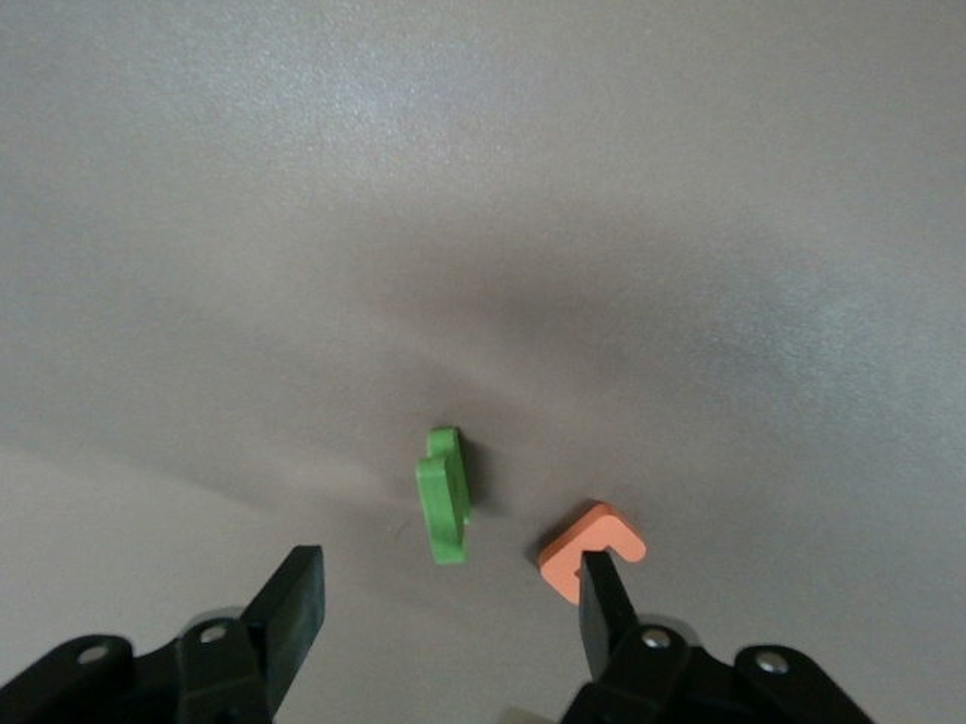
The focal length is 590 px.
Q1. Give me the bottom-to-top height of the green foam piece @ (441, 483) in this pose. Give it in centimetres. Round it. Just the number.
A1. 3

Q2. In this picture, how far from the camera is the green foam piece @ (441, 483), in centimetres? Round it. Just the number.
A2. 16

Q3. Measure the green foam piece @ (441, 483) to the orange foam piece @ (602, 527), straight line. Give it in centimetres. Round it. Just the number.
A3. 6

